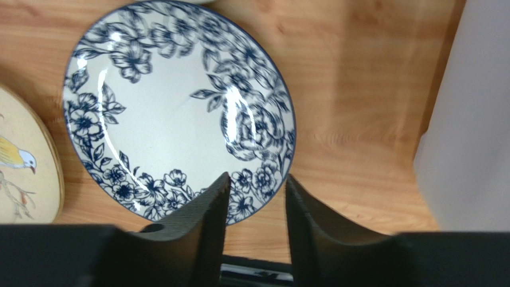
Measured against the claw, the white round plate at 179,113 lies left.
For alignment with the cream bird plate at 30,172, the direction of travel is left.
The camera sees the white round plate at 179,113 at a depth of 0.24 m.
